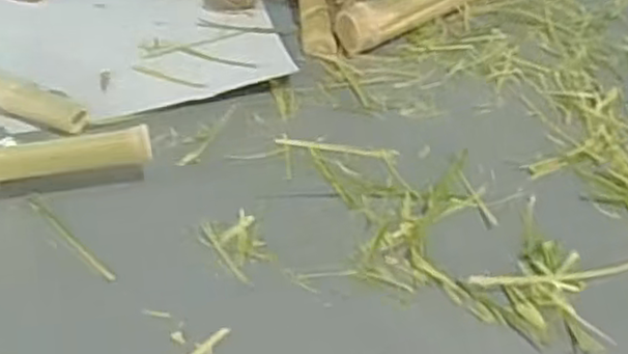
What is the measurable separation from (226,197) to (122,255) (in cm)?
6.8

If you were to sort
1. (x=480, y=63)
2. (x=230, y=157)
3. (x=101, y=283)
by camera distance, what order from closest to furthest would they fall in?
(x=101, y=283) → (x=230, y=157) → (x=480, y=63)

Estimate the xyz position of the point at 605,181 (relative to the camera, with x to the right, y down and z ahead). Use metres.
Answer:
(0.176, 0.003, 0.429)

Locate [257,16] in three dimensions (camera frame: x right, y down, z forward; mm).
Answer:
(-46, -130, 596)

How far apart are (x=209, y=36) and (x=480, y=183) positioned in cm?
25.4

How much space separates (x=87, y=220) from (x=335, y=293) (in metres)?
0.15

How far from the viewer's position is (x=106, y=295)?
0.36 meters

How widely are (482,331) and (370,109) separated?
0.20 meters

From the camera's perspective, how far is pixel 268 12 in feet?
1.97

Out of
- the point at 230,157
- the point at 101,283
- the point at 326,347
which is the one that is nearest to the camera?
the point at 326,347

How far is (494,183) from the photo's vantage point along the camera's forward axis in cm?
42.8

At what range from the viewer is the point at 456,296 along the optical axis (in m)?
0.35

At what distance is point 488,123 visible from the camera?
0.48 m

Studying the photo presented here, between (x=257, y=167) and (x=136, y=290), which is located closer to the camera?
(x=136, y=290)

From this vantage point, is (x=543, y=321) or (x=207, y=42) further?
(x=207, y=42)

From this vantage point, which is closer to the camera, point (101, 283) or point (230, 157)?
point (101, 283)

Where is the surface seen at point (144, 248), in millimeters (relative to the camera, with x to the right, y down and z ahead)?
(-88, 37, 388)

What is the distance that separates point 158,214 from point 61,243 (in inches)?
2.02

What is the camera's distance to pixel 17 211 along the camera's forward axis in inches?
16.33

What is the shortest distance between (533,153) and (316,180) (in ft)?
0.46

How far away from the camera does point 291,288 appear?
36.4cm

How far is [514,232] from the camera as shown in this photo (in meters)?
0.40

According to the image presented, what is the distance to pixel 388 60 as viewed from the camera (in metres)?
0.54
